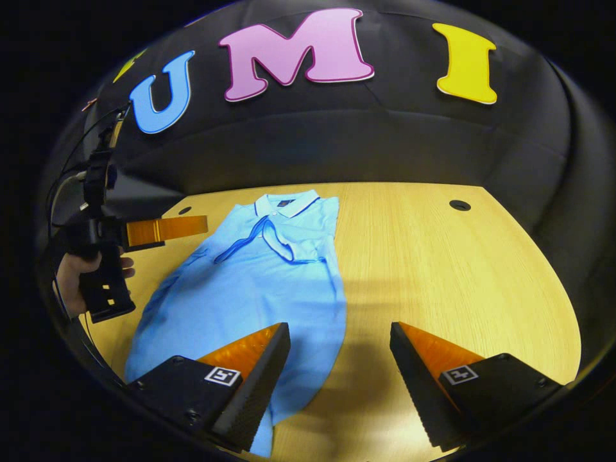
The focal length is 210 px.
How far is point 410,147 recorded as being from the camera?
0.44m

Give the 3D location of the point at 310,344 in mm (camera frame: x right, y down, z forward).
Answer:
(-2, 141, 196)

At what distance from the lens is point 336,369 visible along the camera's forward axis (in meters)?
0.17

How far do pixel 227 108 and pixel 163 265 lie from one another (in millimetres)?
465

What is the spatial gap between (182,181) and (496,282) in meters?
0.97

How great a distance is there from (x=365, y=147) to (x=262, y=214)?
1.057ft

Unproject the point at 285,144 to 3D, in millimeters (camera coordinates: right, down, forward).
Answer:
(-66, -262, 511)

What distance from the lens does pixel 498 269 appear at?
0.697 ft

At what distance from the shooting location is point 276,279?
296mm

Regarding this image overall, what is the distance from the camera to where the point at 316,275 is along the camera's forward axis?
0.941 ft

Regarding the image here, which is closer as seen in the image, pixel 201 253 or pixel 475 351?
pixel 475 351

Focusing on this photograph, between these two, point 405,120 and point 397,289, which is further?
point 405,120

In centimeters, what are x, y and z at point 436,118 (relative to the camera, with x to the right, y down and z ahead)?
(29.0, -31.1, 34.9)

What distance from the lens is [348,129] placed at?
440 millimetres

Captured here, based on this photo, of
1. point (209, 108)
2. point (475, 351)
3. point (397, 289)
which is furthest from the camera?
point (209, 108)

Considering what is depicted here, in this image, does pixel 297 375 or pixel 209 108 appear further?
pixel 209 108

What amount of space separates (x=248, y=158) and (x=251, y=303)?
481mm

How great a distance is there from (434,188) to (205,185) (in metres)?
0.76

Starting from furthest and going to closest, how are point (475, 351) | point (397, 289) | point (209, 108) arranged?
point (209, 108) > point (397, 289) > point (475, 351)

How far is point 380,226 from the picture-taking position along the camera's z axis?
1.224ft

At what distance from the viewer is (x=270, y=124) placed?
0.46 metres

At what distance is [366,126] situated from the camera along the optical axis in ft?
1.38

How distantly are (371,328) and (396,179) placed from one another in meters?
0.48
